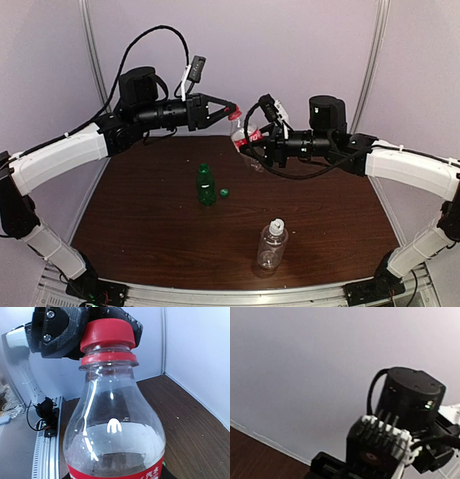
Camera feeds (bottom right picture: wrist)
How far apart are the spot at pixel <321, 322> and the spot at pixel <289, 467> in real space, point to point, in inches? Roughly 17.2 inches
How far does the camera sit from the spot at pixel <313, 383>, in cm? Roughly 72.4 centimetres
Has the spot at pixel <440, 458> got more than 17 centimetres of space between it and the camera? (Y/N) Y
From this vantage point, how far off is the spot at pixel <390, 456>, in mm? Roughly 139 millimetres
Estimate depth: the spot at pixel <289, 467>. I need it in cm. Roughly 69.6 centimetres
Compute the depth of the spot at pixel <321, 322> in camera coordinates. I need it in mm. Roughly 671 millimetres
